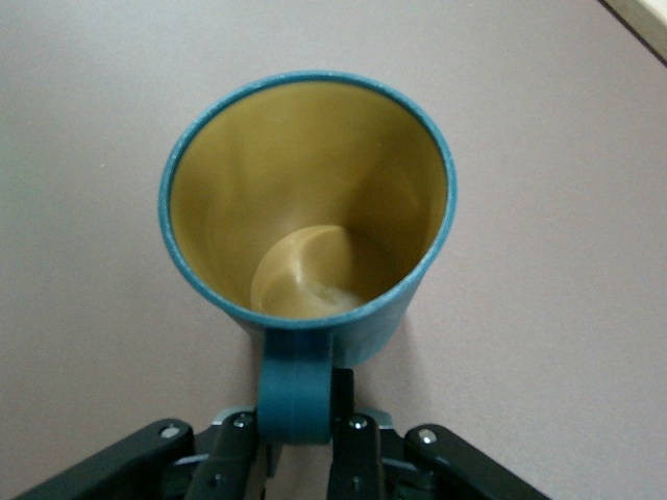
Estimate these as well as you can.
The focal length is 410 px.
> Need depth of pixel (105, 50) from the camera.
28.8cm
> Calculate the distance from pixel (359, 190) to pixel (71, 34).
27.9cm
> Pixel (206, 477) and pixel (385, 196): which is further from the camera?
pixel (385, 196)
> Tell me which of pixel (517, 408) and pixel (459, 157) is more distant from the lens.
pixel (459, 157)
